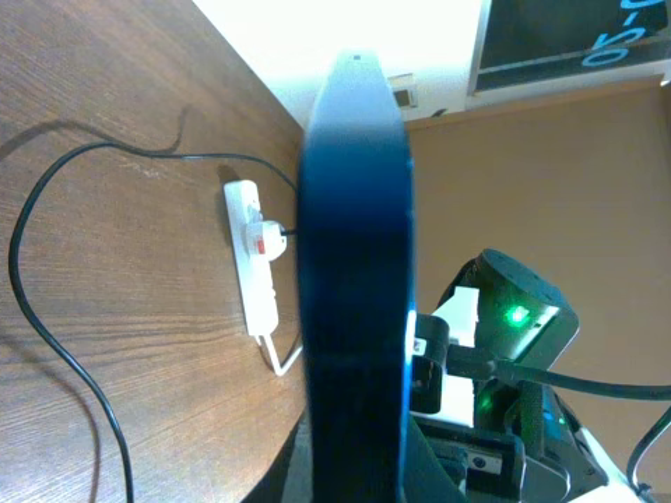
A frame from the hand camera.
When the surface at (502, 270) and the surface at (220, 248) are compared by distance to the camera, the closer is the surface at (502, 270).
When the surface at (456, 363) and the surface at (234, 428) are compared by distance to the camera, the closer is the surface at (456, 363).
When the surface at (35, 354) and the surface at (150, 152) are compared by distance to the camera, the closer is the surface at (35, 354).
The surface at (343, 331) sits 53 mm from the camera.
